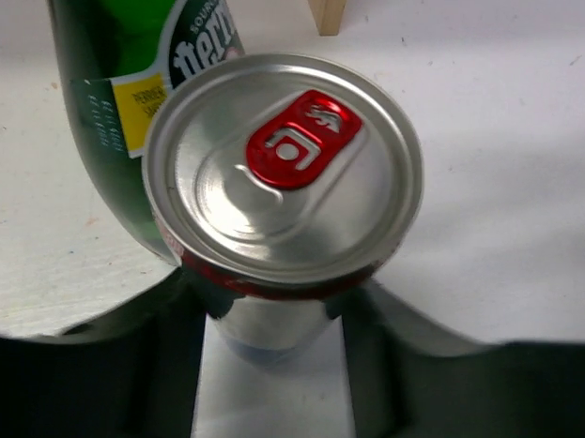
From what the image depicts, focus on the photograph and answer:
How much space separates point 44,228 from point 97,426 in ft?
0.59

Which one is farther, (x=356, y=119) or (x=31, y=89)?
(x=31, y=89)

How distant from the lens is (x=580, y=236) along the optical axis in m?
0.23

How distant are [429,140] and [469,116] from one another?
4.3cm

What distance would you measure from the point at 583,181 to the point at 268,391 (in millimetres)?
248

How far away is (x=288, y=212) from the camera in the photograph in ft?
0.23

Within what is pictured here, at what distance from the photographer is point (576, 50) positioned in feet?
1.02

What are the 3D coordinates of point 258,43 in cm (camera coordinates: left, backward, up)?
(2.5, -27.3, 13.1)

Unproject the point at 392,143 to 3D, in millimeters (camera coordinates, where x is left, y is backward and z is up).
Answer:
(-21, -77, 16)

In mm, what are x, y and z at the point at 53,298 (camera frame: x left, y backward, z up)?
(116, -177, -39)

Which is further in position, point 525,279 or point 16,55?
point 16,55

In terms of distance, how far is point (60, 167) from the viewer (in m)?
0.21

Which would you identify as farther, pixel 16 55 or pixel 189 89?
pixel 16 55

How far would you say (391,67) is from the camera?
278 mm

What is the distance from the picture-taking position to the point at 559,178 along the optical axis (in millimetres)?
247

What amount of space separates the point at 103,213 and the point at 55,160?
47 mm

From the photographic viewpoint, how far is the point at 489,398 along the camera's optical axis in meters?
0.03

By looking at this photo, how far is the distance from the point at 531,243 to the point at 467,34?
0.19 metres

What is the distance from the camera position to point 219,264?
6.6 cm

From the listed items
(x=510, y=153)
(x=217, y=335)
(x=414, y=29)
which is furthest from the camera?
(x=414, y=29)

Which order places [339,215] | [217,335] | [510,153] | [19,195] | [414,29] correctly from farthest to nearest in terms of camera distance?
[414,29] > [510,153] > [19,195] > [217,335] > [339,215]

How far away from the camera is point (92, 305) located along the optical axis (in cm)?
17.8

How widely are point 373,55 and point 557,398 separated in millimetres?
291
